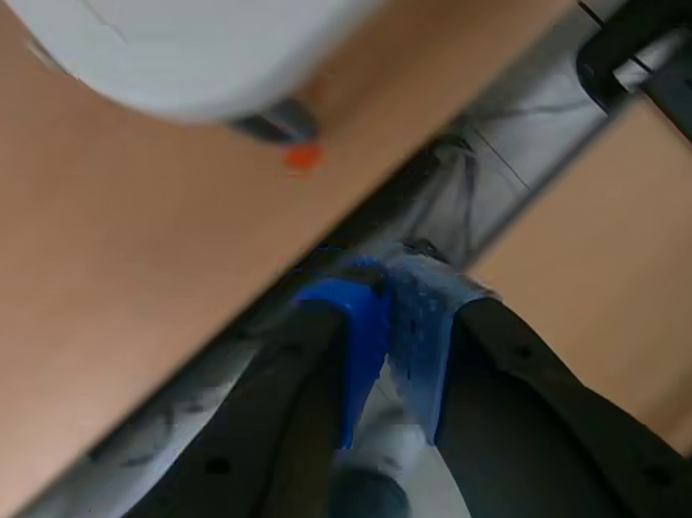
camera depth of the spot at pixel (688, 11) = 37.0 cm
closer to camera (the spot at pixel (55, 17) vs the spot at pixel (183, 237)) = the spot at pixel (55, 17)
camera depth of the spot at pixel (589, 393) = 8.2 cm
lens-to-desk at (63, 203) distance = 45.1 cm
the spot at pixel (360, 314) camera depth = 11.1 cm
